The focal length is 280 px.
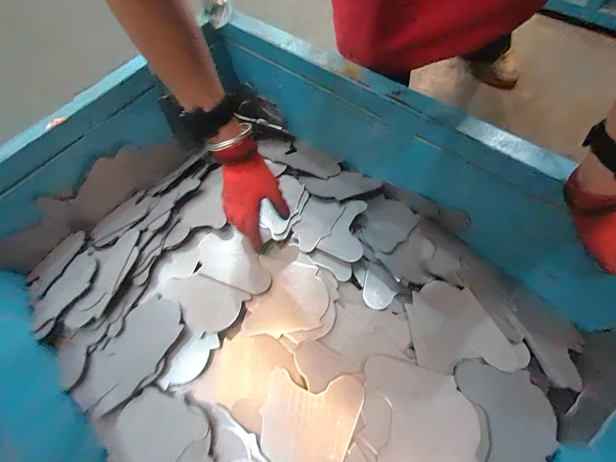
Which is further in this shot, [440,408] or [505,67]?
[505,67]

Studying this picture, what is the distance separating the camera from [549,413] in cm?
38.7

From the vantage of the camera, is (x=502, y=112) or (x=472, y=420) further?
(x=502, y=112)

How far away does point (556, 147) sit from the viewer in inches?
29.22

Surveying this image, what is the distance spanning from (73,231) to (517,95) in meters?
1.166

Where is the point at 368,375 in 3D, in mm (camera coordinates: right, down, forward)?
(83, 197, 388)

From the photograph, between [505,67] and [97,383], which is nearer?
[97,383]

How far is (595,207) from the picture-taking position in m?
0.283

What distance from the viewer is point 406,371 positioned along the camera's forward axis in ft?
1.299

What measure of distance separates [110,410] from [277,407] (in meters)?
0.235

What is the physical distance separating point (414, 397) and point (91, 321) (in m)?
0.498

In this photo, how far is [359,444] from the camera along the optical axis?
0.351m

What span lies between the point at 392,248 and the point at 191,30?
16.29 inches

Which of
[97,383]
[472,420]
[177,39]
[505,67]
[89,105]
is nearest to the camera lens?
[177,39]

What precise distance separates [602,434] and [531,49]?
89.4 cm

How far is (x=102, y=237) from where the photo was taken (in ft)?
1.789

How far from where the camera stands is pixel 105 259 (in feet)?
1.658

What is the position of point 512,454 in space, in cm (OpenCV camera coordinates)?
(25.7, 28.1, 35.6)

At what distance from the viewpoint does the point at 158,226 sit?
20.89 inches

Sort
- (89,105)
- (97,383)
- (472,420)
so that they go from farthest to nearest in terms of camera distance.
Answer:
(89,105), (97,383), (472,420)

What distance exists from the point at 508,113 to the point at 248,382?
962 mm

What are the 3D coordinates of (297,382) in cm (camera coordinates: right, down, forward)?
(-1.4, 21.1, 39.5)

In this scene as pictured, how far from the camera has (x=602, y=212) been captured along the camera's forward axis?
280 mm
